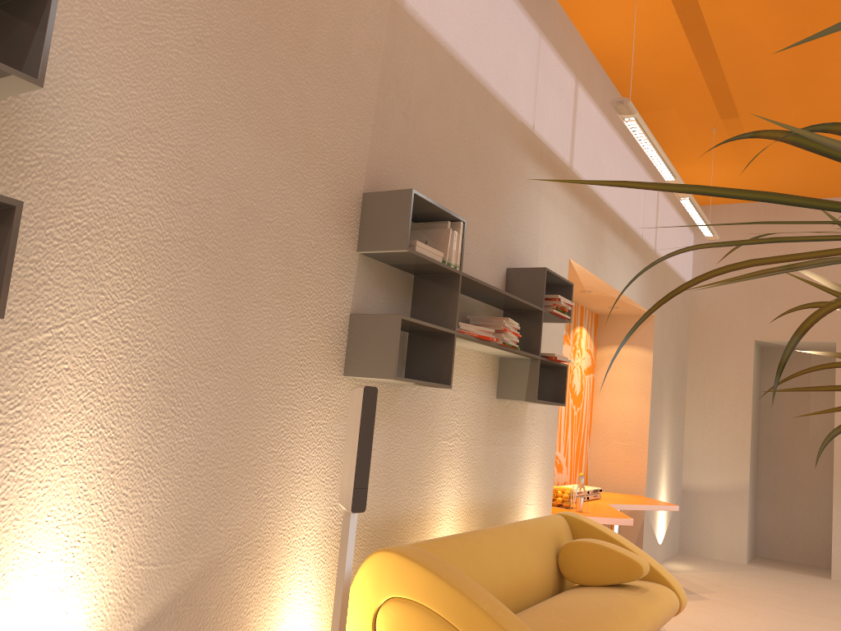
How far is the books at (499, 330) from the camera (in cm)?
390.0
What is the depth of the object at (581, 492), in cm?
651.1
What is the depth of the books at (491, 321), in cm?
391.1
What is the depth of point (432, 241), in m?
3.312
